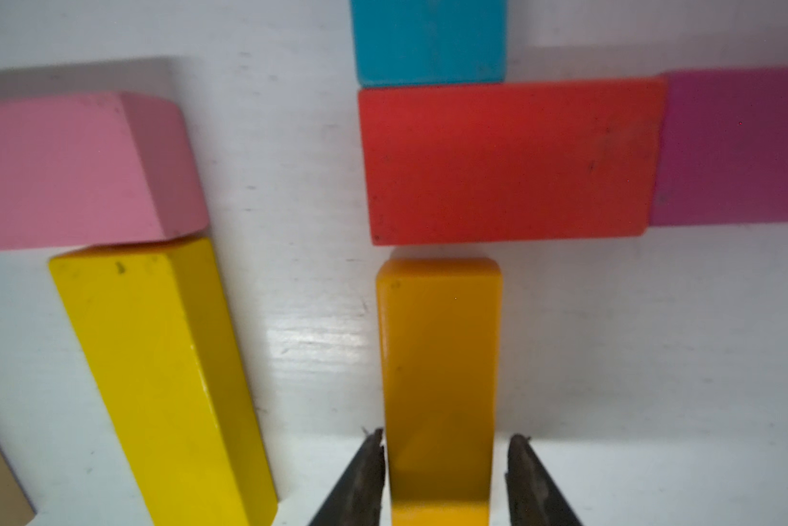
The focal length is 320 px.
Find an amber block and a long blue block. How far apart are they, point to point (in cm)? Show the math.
Amber block: pixel (440, 362), depth ≈ 7.8 cm
Long blue block: pixel (428, 31), depth ≈ 5.9 cm
Offset across the image ≈ 6.2 cm
Depth offset = 7.8 - 5.9 = 1.9 cm
Straight-line distance = √(offset across the image² + depth offset²) = √(6.2² + 1.9²) = 6.5 cm
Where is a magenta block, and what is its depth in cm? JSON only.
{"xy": [779, 142], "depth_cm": 6.4}
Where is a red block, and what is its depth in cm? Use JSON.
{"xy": [509, 161], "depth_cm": 6.5}
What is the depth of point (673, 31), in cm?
7.1
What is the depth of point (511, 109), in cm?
6.2
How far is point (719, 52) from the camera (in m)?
0.072
